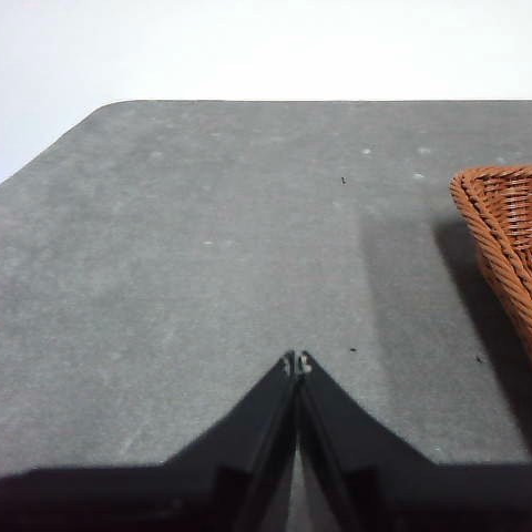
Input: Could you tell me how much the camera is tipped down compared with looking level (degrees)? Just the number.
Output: 34
